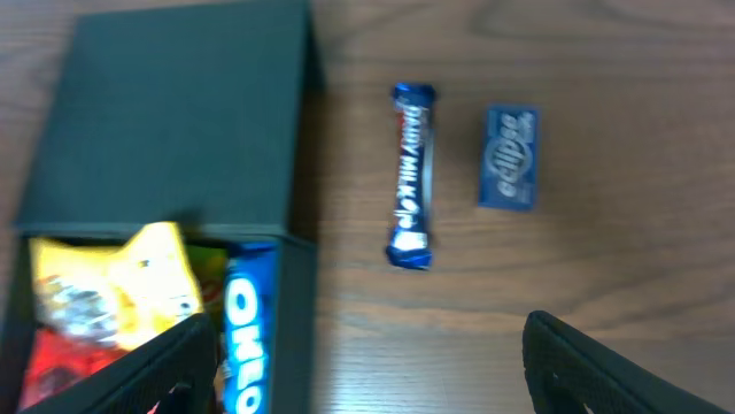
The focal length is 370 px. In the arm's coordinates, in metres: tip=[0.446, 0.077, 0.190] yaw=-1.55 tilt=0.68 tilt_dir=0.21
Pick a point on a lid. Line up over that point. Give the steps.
Lid: pixel (167, 145)
Going straight down, the gripper lands at: (404, 311)
Error right in the image ≈ -0.154 m
Error up in the image ≈ 0.110 m
Image right, in the arm's axes = (cos(yaw), sin(yaw)) = (cos(-1.55), sin(-1.55)) = (0.021, -1.000)
Image up, in the arm's axes = (-sin(yaw), cos(yaw)) = (1.000, 0.021)
Move = error right * image right + error up * image up = -0.154 * (0.021, -1.000) + 0.110 * (1.000, 0.021) = (0.107, 0.156) m
Target = tip + move = (0.446, 0.077) + (0.107, 0.156) = (0.553, 0.233) m
Length of the move = sqrt(0.107^2 + 0.156^2) = 0.189 m
Lined up already (within 0.02 m)? 0.189 >= 0.02, so no
